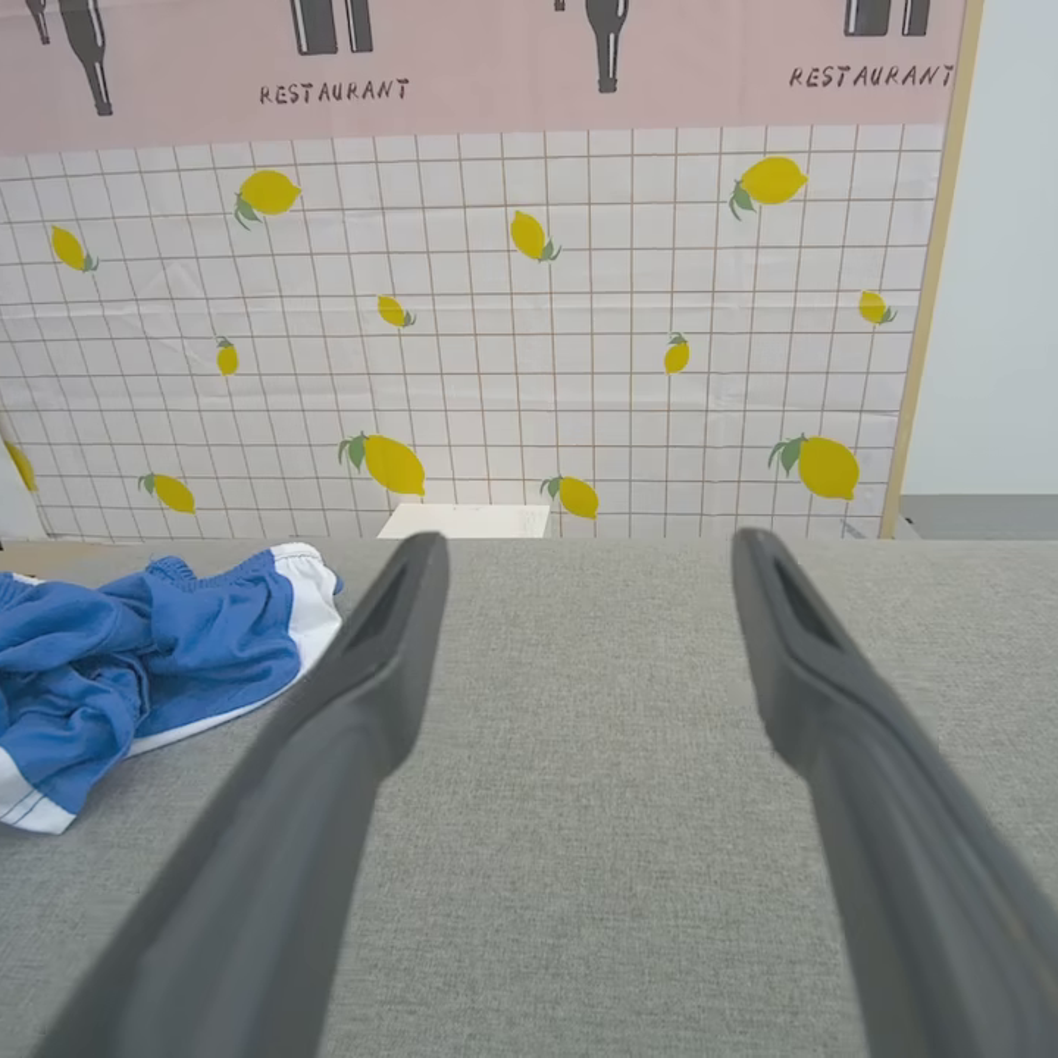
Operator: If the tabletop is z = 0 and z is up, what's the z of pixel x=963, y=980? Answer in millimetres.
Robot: 166 mm
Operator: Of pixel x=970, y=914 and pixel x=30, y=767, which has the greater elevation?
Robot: Pixel x=970, y=914
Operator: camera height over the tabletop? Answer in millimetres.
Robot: 221 mm
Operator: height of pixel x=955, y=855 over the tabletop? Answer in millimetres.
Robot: 168 mm
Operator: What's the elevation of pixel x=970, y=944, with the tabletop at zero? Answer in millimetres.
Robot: 167 mm
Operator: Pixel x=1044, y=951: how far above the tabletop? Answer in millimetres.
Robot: 167 mm
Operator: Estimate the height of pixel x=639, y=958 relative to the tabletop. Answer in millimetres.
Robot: 0 mm
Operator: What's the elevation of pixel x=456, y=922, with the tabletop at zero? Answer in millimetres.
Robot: 0 mm
